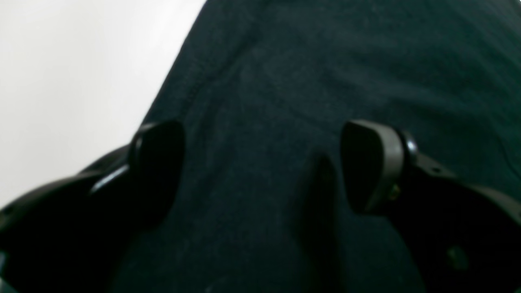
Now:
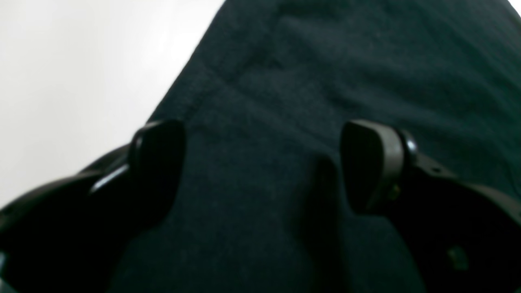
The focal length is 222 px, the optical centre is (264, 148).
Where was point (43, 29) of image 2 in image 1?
[45, 24]
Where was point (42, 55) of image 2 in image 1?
[45, 48]
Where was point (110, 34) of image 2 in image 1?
[106, 27]
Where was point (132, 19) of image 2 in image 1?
[126, 13]
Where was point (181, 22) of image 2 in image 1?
[171, 15]
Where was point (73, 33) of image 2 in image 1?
[72, 27]
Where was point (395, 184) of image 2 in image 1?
on the gripper
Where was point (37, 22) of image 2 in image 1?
[39, 18]
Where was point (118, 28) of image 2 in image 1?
[113, 22]
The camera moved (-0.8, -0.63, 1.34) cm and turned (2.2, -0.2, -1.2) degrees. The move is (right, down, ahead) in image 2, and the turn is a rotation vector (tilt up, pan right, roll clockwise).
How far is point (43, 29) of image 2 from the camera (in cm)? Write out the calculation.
In image 1: (45, 24)
Lens distortion: too large to triangulate
Depth ≈ 11.0 cm
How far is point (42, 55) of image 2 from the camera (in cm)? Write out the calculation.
In image 1: (45, 48)
Lens distortion: too large to triangulate
Depth ≈ 10.7 cm
